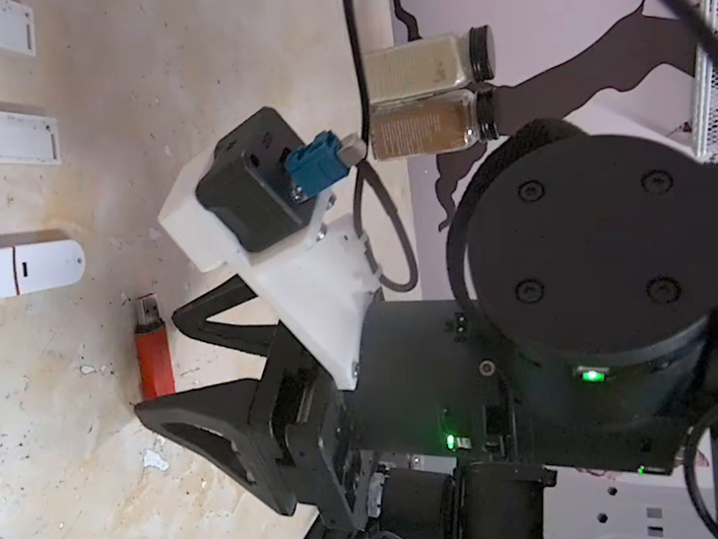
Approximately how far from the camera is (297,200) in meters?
0.22

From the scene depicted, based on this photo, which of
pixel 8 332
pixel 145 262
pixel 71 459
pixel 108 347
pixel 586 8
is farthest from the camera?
pixel 586 8

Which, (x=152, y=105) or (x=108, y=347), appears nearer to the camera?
(x=108, y=347)

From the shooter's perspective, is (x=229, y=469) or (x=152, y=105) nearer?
(x=229, y=469)

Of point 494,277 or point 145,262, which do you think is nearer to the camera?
point 494,277

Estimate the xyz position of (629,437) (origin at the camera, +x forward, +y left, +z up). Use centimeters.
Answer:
(23.9, -8.2, -5.1)

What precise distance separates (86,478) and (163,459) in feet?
0.19

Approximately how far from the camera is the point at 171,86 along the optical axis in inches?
13.34

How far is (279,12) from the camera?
46.9 cm

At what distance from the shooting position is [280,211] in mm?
213

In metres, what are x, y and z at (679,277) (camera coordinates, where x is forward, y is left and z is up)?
(0.193, -0.077, -0.003)

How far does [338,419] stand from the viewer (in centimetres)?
25.7

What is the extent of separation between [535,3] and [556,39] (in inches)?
1.62

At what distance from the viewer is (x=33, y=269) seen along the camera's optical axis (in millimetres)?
231

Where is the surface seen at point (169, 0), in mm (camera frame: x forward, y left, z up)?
(340, 101, 133)

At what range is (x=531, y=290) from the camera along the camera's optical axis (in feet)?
0.64

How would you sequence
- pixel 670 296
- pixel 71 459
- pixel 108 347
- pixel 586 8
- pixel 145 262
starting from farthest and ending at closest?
1. pixel 586 8
2. pixel 145 262
3. pixel 108 347
4. pixel 71 459
5. pixel 670 296

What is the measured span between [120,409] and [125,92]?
0.462ft

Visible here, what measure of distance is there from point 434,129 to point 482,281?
45.1 cm

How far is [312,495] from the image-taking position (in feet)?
0.88

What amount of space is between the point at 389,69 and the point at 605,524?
0.38 meters

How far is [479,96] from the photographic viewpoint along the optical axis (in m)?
0.62

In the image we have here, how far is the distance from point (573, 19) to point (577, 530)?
1.579ft
